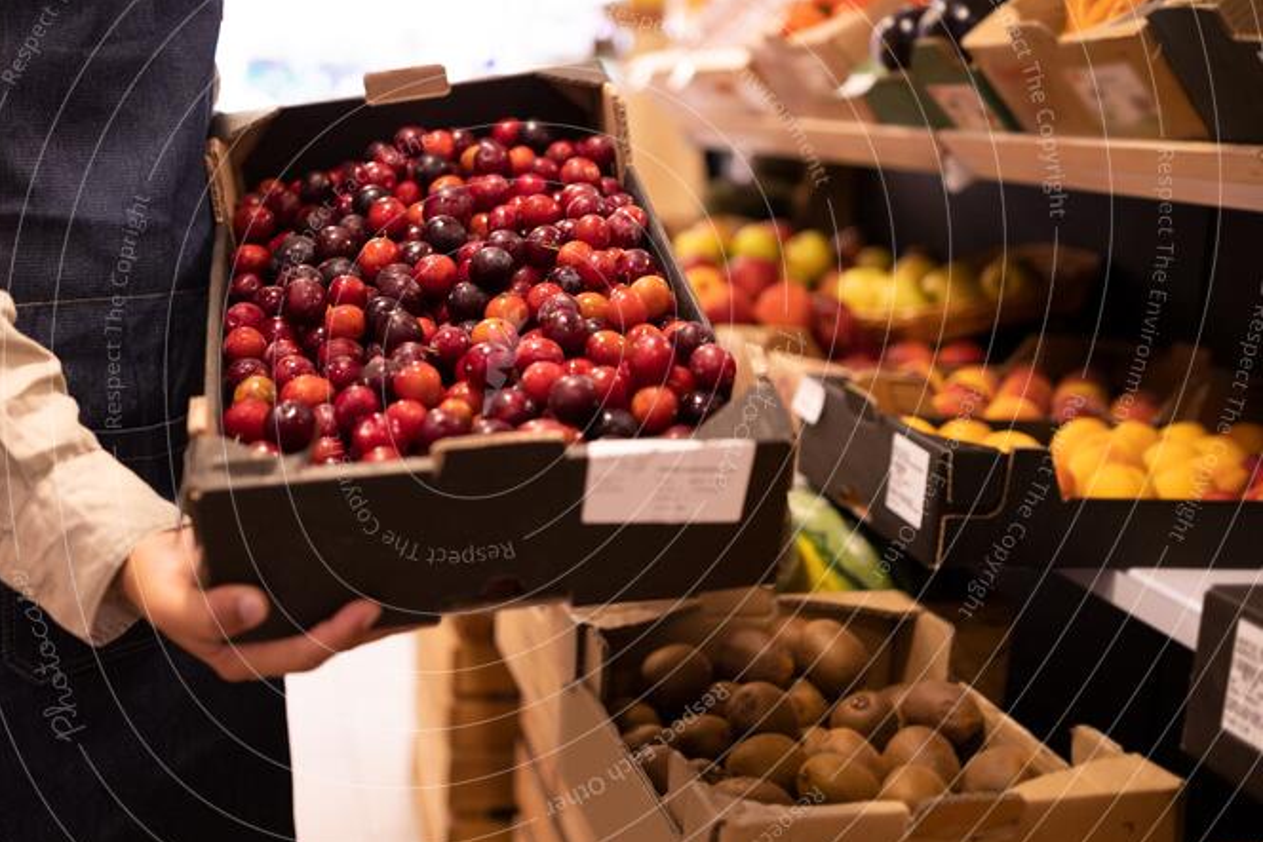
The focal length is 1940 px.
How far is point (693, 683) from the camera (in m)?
1.502
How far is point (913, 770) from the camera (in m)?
1.370
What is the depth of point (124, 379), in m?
1.301
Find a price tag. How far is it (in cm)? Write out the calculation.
Location: (666, 481)
Endpoints: (586, 487), (750, 476)
Size in pixels = sqrt((750 - 586)^2 + (487 - 476)^2) = 164 px
Physical size ≈ 8.8 cm
Depth = focal length * physical size / size in pixels = 1940 * 8.8 / 164 = 104.1 cm
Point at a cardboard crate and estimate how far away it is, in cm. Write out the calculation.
Location: (480, 478)
Endpoints: (217, 215), (691, 592)
Size in pixels = sqrt((691 - 217)^2 + (592 - 215)^2) = 606 px
Physical size ≈ 32.8 cm
Depth = focal length * physical size / size in pixels = 1940 * 32.8 / 606 = 105.0 cm
